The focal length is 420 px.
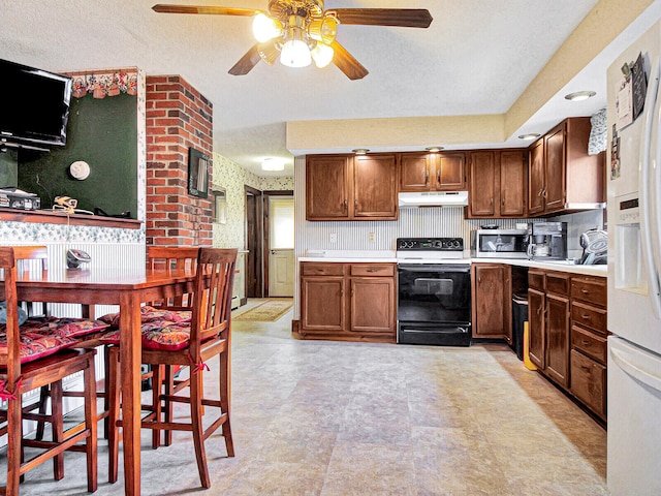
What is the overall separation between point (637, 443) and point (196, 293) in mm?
1656

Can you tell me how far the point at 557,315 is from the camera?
2.83 metres

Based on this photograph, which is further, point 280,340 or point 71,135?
point 280,340

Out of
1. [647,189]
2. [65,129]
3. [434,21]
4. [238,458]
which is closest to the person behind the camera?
[647,189]

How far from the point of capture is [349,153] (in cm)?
470

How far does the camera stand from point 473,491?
1678 mm

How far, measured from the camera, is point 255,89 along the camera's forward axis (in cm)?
361

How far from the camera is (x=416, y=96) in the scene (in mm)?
3758

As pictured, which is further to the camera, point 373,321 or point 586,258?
point 373,321

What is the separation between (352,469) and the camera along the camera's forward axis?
6.03ft

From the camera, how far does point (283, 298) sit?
8047 mm

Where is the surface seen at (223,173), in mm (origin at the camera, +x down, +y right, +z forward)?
(-1111, -1585, 6234)

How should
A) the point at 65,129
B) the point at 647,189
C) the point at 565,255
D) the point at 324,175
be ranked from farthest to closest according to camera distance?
the point at 324,175
the point at 565,255
the point at 65,129
the point at 647,189

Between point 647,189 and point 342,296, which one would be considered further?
point 342,296

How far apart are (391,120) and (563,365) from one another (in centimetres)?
284

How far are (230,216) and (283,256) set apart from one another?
6.00 feet

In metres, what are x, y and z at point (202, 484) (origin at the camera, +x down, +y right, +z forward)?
(0.95, -0.51, 1.69)

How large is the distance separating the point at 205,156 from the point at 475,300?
299 centimetres

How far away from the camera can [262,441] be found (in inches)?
83.2

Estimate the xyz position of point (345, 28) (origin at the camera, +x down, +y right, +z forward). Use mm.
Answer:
(-1353, 92, 2592)

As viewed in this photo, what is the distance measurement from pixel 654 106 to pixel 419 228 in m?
3.67

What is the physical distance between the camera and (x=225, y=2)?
2.34m

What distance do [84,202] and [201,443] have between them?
2380mm
